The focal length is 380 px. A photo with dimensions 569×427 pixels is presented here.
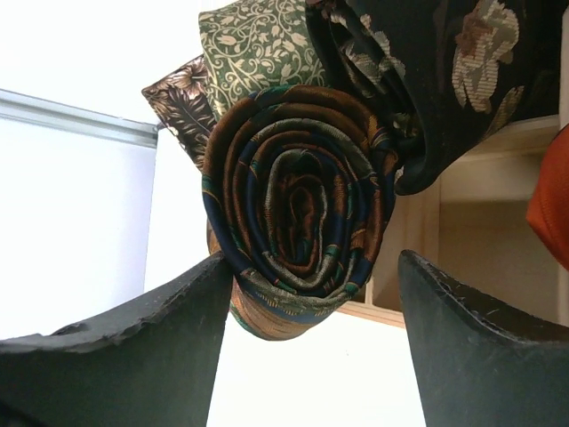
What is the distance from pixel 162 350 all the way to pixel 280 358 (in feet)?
0.721

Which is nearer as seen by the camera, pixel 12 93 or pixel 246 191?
pixel 246 191

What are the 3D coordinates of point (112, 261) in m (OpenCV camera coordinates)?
(-0.257, 0.071, 0.595)

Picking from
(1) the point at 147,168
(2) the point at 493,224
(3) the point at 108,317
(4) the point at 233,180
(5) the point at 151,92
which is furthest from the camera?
(1) the point at 147,168

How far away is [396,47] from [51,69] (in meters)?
0.513

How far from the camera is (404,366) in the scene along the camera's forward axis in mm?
204

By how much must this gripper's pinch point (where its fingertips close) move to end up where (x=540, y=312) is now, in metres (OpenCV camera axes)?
(0.095, 0.023, 0.000)

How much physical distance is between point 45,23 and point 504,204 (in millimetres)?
469

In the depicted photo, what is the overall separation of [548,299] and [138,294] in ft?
1.912

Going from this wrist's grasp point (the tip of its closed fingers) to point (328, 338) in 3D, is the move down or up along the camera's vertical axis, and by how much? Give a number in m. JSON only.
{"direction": "down", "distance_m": 0.065}

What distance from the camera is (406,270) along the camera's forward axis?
133mm

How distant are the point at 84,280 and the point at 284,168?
0.534 m

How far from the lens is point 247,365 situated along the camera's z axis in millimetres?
323

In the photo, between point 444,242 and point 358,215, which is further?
point 444,242

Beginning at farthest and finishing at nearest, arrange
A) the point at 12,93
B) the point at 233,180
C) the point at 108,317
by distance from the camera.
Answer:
1. the point at 12,93
2. the point at 233,180
3. the point at 108,317

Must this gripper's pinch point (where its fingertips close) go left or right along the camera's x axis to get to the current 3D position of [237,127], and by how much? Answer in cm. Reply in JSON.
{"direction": "left", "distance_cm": 2.7}

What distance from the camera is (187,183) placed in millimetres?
455

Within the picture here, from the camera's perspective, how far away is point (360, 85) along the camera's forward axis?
14.8 centimetres

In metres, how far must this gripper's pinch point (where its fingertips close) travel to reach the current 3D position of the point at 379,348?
0.103

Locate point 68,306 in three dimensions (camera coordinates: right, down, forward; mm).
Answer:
(-301, 131, 559)

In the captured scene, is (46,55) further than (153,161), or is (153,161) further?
(153,161)

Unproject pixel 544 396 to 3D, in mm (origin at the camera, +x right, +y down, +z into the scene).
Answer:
(38, 27, 53)

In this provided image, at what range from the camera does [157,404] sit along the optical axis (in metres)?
0.083

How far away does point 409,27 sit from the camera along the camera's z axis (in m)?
0.093

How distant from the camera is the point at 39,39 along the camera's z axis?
17.13 inches

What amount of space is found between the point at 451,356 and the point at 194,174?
0.389 m

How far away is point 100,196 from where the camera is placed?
0.586 meters
